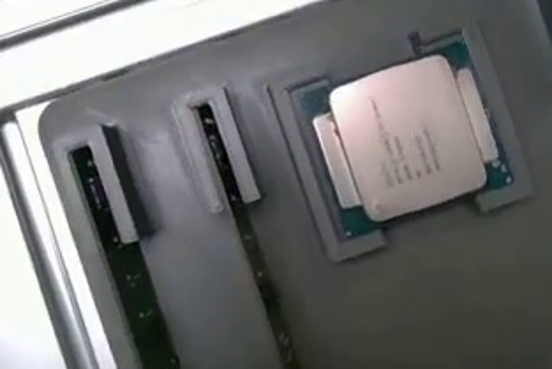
From this view, does the processor appear narrower than 7 cm?
[1] Yes
[2] No
1
The grey tray near (468, 334) is the target. Which way does the ram have to move in the image to reach it, right or left?
[1] left
[2] right
2
To get to the processor, must the ram move right or left in the picture?
[1] left
[2] right
2
